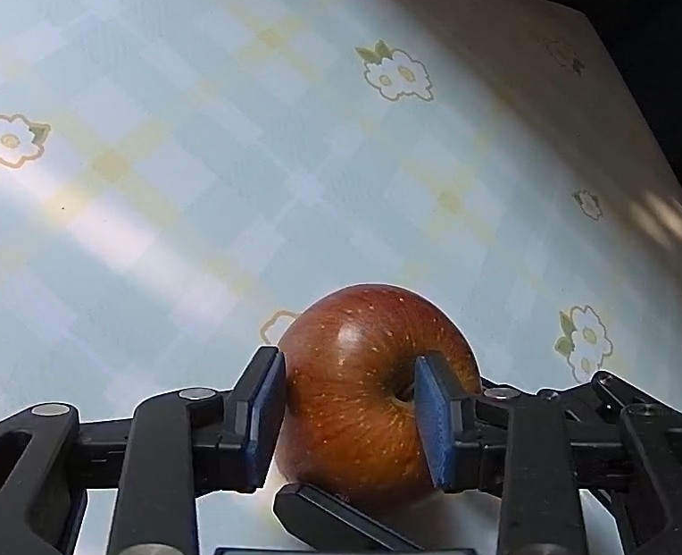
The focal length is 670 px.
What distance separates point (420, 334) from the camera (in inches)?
6.20

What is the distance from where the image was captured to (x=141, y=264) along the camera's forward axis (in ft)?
0.643

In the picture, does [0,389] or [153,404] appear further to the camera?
[0,389]

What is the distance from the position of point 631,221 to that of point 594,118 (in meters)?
0.087

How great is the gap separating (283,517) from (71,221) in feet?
0.344

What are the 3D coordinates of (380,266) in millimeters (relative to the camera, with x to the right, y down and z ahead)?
(15, -4, 252)

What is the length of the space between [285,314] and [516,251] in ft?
0.446

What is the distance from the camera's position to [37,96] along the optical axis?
197mm

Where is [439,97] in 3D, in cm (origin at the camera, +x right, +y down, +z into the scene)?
(5.1, -9.1, 33.1)

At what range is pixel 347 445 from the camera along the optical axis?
0.146 meters

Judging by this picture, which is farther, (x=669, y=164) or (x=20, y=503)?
(x=669, y=164)

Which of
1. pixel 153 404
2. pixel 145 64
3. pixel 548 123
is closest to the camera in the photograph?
pixel 153 404

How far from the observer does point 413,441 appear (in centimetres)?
14.7

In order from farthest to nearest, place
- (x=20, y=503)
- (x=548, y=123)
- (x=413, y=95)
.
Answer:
(x=548, y=123)
(x=413, y=95)
(x=20, y=503)

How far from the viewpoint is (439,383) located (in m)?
0.130

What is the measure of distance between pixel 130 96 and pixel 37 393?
111 millimetres

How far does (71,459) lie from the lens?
9.0 centimetres

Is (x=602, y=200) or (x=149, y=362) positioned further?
(x=602, y=200)

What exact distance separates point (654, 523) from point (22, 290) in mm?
162

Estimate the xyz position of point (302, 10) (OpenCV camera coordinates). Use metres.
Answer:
(-0.019, -0.126, 0.299)

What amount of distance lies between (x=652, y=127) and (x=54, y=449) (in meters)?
0.558

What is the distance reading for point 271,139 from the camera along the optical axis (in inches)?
9.85

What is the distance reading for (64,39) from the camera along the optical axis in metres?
0.213
